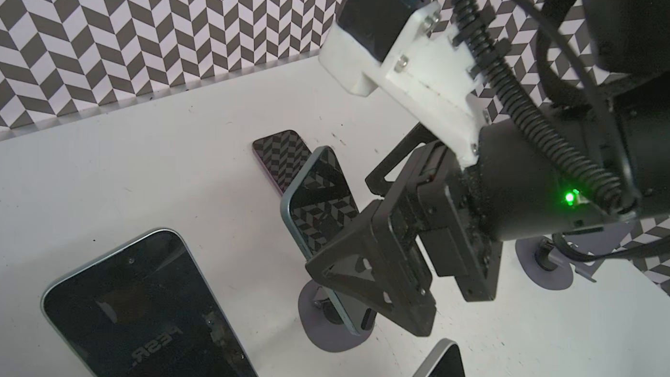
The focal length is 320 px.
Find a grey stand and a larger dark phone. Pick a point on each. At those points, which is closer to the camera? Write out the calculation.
Grey stand: at (328, 335), depth ≈ 34.1 cm
Larger dark phone: at (136, 313), depth ≈ 18.9 cm
Compare the depths: 18.9 < 34.1
Answer: larger dark phone
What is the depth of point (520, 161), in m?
0.14
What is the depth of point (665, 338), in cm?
43.1
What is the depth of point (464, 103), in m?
0.15
